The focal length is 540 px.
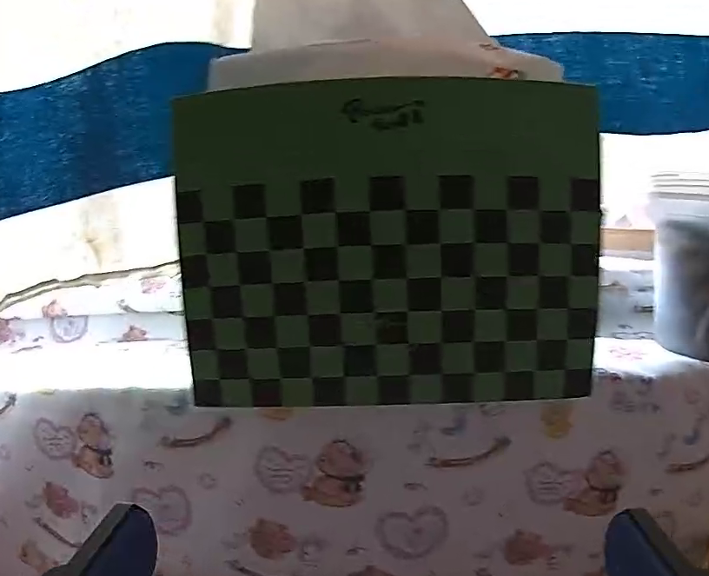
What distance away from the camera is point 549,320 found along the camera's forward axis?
0.203 m

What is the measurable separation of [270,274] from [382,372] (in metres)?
0.059

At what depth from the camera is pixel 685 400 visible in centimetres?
22.6

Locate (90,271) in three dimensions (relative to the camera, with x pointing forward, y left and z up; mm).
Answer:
(236, 127, 11)

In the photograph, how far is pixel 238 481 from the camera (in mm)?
243

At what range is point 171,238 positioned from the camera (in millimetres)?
231

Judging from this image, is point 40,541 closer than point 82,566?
No

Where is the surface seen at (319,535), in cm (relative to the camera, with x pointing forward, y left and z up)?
(24.5, 1.8, -12.2)

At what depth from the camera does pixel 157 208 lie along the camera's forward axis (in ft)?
0.751

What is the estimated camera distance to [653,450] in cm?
23.0

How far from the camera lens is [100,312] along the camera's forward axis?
346 millimetres

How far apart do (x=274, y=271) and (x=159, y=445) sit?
11.3cm

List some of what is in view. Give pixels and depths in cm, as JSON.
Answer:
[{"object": "striped towel", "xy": [29, 105], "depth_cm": 21.6}]

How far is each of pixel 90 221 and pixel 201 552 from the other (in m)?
0.179

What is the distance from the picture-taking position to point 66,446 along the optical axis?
25.0 centimetres

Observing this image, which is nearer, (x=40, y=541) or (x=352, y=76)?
(x=352, y=76)

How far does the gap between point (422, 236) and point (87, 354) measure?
0.228m

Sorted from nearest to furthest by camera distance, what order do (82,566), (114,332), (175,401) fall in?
(82,566), (175,401), (114,332)
